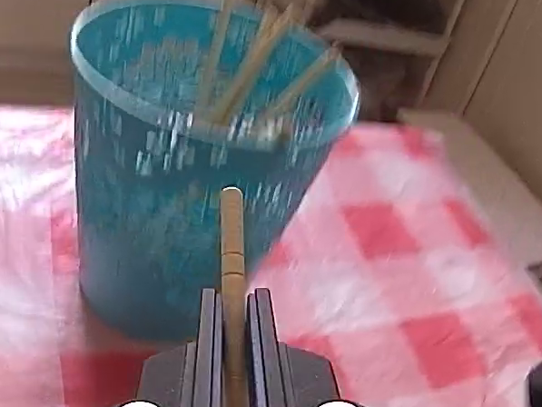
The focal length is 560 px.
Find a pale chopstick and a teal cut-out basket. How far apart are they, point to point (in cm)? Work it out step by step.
Pale chopstick: at (226, 10), depth ≈ 30.2 cm
Teal cut-out basket: at (155, 170), depth ≈ 22.6 cm
Offset in the image plane ≈ 9.2 cm
Depth offset = 30.2 - 22.6 = 7.6 cm
Straight-line distance = √(offset in the image plane² + depth offset²) = √(9.2² + 7.6²) = 11.9 cm
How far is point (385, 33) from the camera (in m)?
1.058
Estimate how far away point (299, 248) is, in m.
0.395
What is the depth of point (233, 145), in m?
0.211
